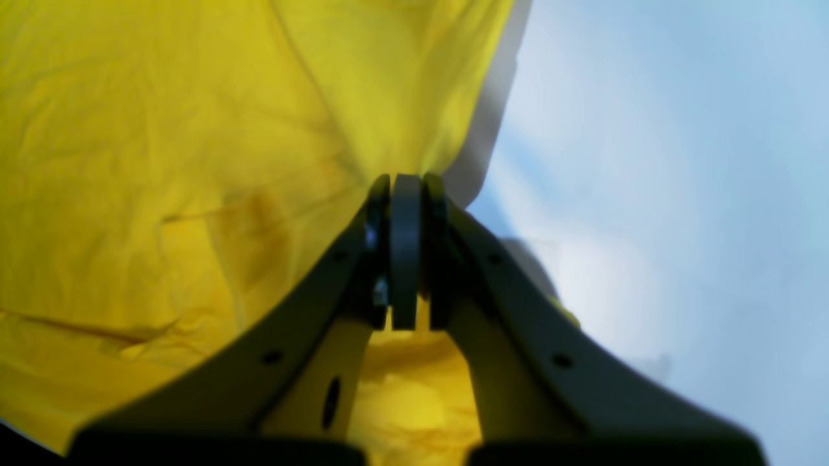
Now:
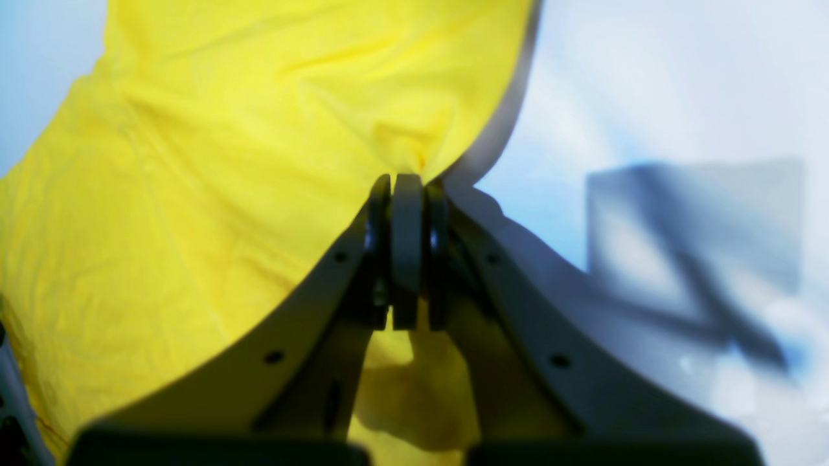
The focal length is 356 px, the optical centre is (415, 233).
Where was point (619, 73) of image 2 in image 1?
out of view
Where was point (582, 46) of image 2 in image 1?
out of view
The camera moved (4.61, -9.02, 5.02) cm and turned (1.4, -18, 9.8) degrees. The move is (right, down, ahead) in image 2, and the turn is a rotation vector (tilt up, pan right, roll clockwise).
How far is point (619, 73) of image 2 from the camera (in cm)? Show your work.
In image 1: out of view, so can't triangulate
Depth by eye ≈ 9.2 cm
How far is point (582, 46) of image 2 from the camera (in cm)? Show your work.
In image 1: out of view, so can't triangulate
Depth by eye ≈ 9.5 cm
